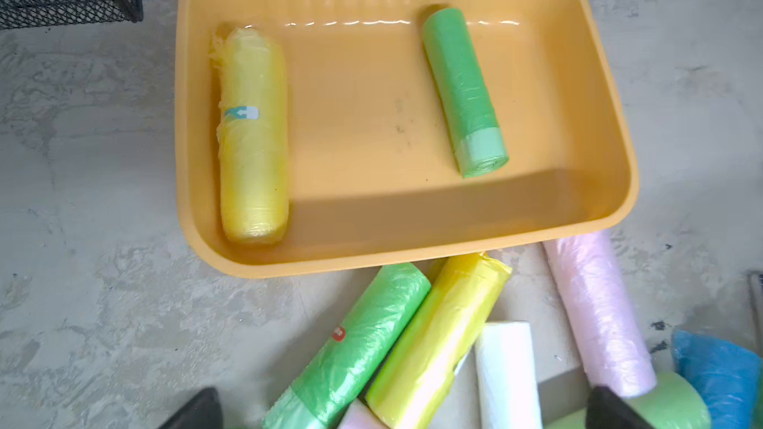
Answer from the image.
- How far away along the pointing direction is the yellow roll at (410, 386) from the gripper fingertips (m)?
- 0.111 metres.
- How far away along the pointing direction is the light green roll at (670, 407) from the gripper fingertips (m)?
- 0.122 metres.
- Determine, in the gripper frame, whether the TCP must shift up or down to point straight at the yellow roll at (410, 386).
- Down.
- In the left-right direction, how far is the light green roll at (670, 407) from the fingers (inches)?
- 8.0 inches to the right.
